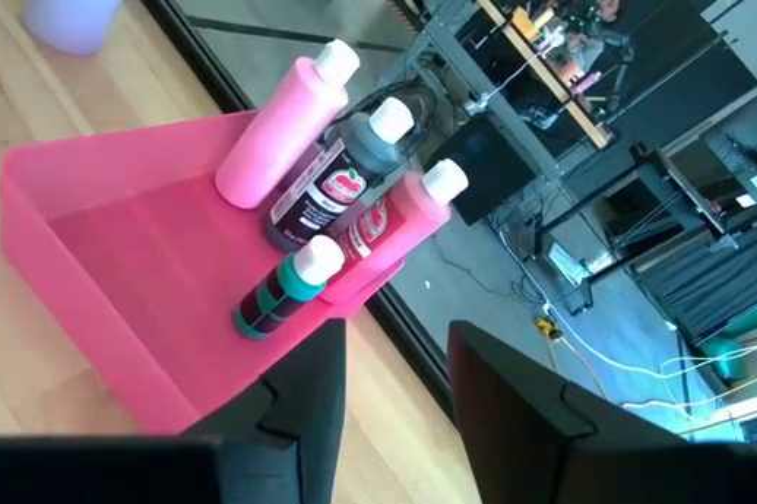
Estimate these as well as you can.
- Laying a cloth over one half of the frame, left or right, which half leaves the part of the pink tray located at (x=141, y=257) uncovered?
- Right
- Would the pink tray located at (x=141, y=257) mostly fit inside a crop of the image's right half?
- No
